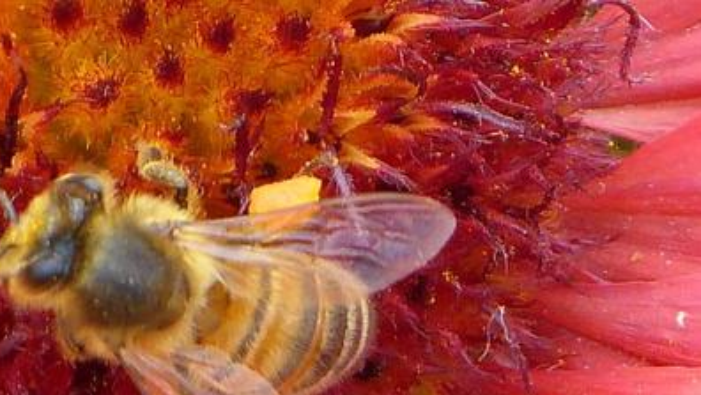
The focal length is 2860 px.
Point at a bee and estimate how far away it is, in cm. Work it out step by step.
Position in the image: (218, 317)
Edge pixels: (9, 218), (342, 378)
Size in pixels = √((342 − 9)² + (378 − 218)²) = 369 px
Actual size ≈ 1.1 cm
Distance = focal length × actual size ÷ size in pixels = 2860 × 1.1 ÷ 369 = 8.5 cm
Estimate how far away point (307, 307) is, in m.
0.089
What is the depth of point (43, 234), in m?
0.087
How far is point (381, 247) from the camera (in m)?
0.089
